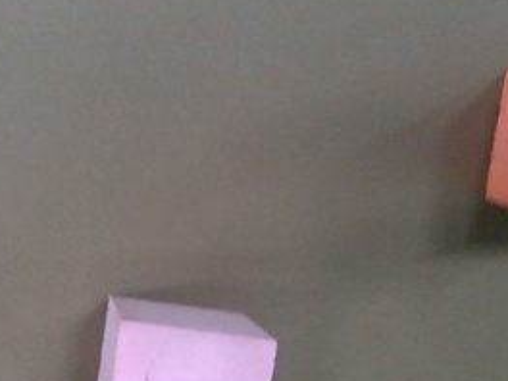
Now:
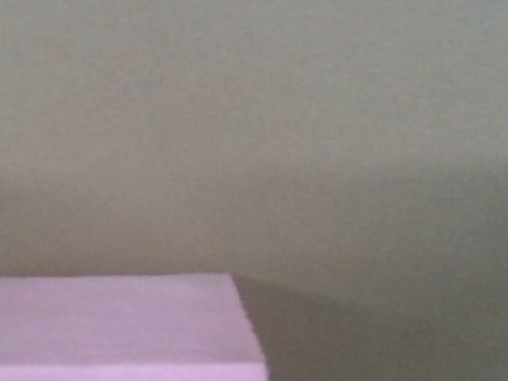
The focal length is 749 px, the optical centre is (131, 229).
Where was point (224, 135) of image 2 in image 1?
[89, 134]
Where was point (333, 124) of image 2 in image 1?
[143, 111]
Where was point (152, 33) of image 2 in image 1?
[36, 93]
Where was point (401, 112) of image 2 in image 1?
[176, 95]
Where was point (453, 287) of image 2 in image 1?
[235, 176]
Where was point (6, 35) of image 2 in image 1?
out of view
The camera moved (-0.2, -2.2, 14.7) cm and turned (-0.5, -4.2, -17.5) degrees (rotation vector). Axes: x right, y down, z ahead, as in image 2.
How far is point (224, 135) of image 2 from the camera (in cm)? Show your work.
In image 1: (89, 134)
Lens distortion: small
With the camera's turn undone = (89, 134) rotated by (0.5, 4.2, 17.5) degrees = (175, 128)
Disparity in x = 175 - 224 = -49 px
Pixels from centre = 175 - 131 = 44 px
Depth = (focal length × move right - pixels from centre × move ahead) / disparity = (749 × (-0.2) - 44 × 14.7) / (-49) = (-149.8 - 646.8) / (-49) = -796.6 / (-49) = 16.3 cm
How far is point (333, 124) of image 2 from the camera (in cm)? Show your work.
In image 1: (143, 111)
Lens distortion: small
With the camera's turn undone = (143, 111) rotated by (0.5, 4.2, 17.5) degrees = (234, 121)
Disparity in x = 234 - 333 = -99 px
Pixels from centre = 234 - 131 = 103 px
Depth = (focal length × move right - pixels from centre × move ahead) / disparity = (749 × (-0.2) - 103 × 14.7) / (-99) = (-149.8 - 1514.1) / (-99) = -1663.9 / (-99) = 16.8 cm
